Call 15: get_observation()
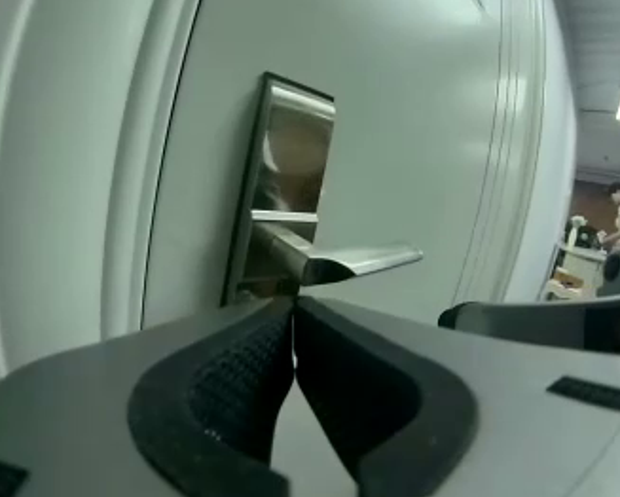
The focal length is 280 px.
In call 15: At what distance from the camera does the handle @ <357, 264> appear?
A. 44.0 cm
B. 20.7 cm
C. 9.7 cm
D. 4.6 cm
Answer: B
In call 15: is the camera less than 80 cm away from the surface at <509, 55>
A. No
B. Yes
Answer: B
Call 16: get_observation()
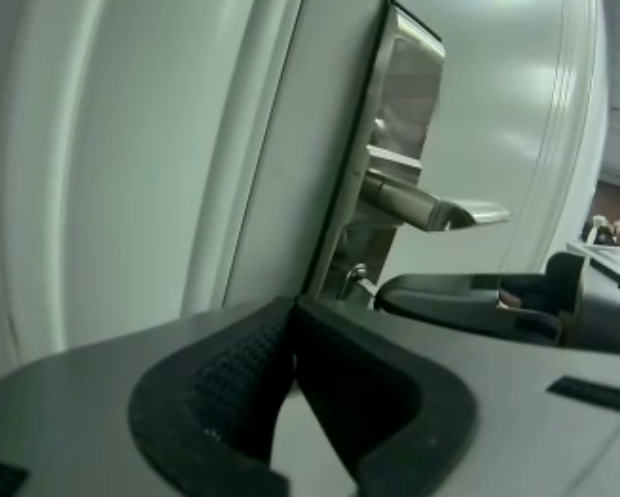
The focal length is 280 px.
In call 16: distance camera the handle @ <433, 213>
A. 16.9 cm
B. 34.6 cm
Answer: A
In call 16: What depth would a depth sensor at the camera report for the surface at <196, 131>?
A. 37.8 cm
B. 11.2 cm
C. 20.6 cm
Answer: B
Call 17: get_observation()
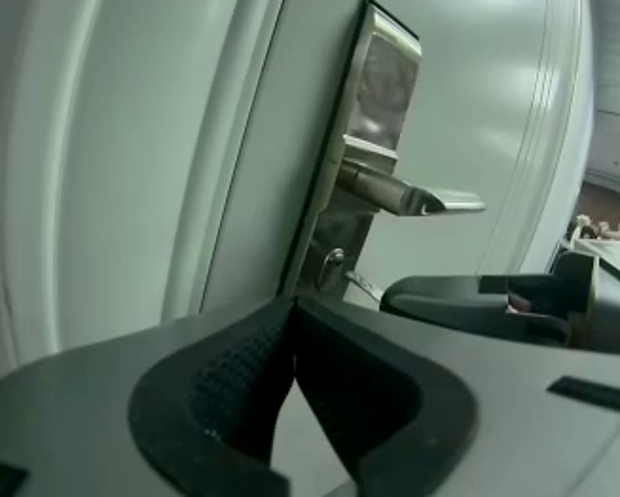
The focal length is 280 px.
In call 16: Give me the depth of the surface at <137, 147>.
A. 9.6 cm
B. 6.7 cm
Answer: A
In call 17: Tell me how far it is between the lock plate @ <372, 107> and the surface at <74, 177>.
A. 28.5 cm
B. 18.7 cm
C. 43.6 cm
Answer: B
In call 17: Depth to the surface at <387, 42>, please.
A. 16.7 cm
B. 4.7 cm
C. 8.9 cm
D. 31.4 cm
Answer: A
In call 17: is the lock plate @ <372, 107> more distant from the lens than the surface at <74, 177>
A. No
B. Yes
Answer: B
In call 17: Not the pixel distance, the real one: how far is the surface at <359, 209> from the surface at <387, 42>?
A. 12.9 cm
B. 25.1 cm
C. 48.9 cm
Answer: A
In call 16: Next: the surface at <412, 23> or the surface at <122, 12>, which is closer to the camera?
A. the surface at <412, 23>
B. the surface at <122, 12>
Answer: B
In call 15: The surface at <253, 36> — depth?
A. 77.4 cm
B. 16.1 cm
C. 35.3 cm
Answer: B
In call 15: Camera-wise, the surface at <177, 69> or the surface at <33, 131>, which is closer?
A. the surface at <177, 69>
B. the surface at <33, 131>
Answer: B
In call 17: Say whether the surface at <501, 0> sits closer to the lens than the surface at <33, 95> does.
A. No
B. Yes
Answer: A
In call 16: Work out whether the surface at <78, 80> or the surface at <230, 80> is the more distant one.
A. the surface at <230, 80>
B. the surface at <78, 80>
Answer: A
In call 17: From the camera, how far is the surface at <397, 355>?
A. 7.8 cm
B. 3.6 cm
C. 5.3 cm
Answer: A
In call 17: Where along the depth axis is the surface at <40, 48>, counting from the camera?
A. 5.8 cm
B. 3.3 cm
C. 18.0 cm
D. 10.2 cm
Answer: A
